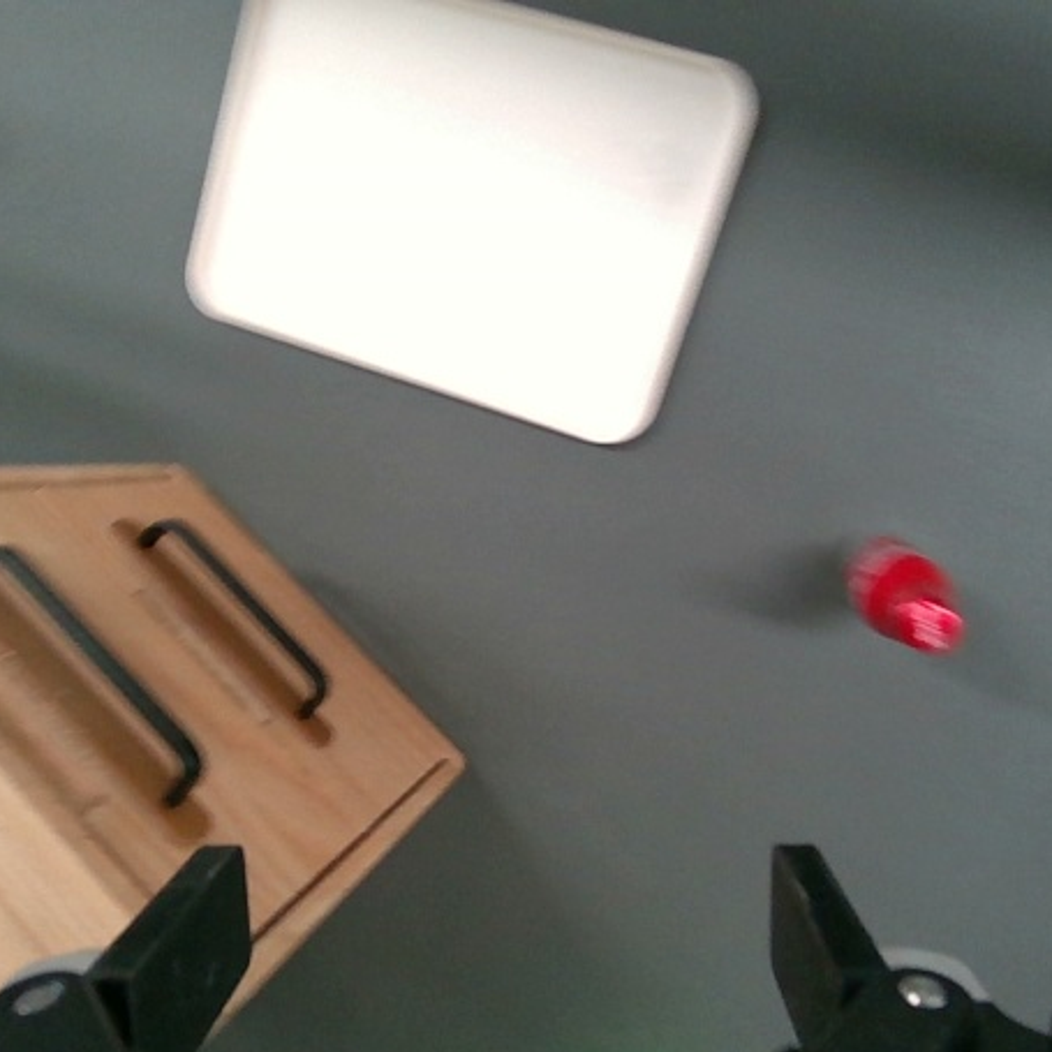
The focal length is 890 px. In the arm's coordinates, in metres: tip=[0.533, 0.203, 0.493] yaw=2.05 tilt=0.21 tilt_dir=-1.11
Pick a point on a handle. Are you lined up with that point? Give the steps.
Handle: pixel (3, 556)
Where the gripper would land: (695, 541)
Gap right in the image ≈ -0.338 m
Gap up in the image ≈ 0.022 m
Image right, in the arm's axes = (cos(yaw), sin(yaw)) = (cos(2.05), sin(2.05)) = (-0.461, 0.887)
Image up, in the arm's axes = (-sin(yaw), cos(yaw)) = (-0.887, -0.461)
Move = gap right × image right + gap up × image up = -0.338 × (-0.461, 0.887) + 0.022 × (-0.887, -0.461) = (0.136, -0.310) m
Goal = tip + move = (0.533, 0.203) + (0.136, -0.310) = (0.669, -0.107) m
Length of the move = √(0.136² + (-0.310)²) = 0.339 m
Lined up (within 0.02 m)? 0.339 ≥ 0.02, so no
